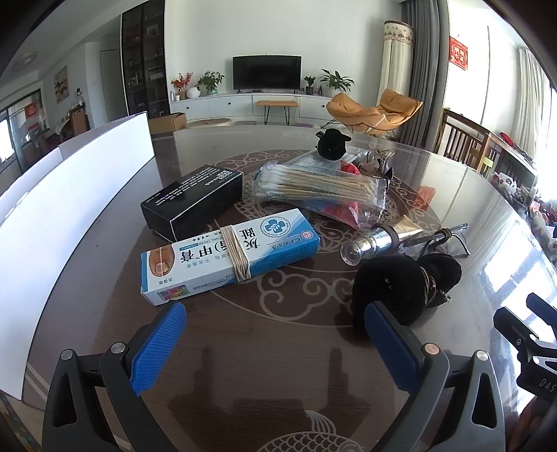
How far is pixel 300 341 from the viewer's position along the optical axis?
13.6 cm

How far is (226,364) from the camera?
0.12m

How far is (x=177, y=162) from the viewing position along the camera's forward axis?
1.180 ft

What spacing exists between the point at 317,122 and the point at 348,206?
2.71 meters

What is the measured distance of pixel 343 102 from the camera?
3.551 ft

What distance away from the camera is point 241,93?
2307mm

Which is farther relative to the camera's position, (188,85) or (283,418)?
(188,85)

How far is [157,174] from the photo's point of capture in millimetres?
327

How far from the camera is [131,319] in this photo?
141mm

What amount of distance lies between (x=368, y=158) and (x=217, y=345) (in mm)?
326

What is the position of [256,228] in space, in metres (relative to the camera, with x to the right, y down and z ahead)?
(-0.015, -0.011, 0.175)

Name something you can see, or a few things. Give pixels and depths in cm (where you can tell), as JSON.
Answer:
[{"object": "black velvet flower", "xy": [403, 284], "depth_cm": 12.2}, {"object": "black box", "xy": [193, 201], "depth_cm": 19.4}, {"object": "silver tube", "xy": [379, 236], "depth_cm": 16.9}, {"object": "blue-and-white cream box", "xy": [229, 253], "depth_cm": 15.7}, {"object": "white board", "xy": [70, 194]}]

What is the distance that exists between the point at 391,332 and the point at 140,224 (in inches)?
10.52

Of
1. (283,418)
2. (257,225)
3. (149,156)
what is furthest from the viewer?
(149,156)

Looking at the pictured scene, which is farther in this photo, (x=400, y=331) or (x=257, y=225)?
(x=257, y=225)

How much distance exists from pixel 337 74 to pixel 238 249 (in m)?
2.88

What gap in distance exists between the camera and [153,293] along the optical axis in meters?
0.14

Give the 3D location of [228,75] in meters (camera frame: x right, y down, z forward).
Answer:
(-0.587, -2.150, 2.122)
